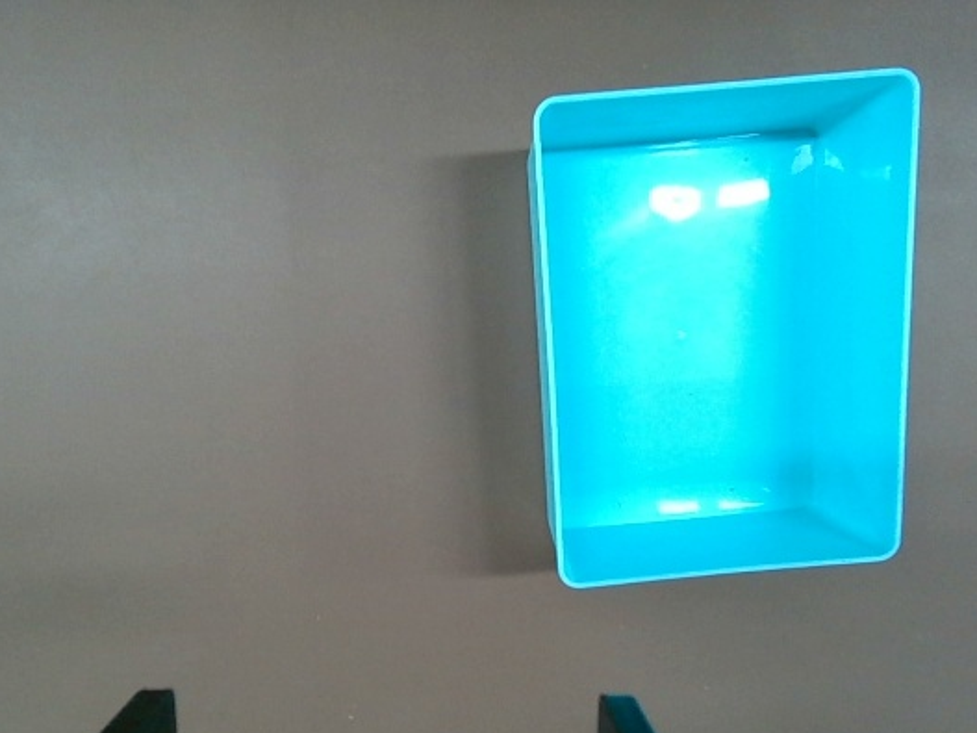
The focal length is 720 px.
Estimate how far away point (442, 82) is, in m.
0.53
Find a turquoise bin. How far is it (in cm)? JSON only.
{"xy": [723, 227], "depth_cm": 55.0}
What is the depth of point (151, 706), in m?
0.14
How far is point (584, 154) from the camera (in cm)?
53.9
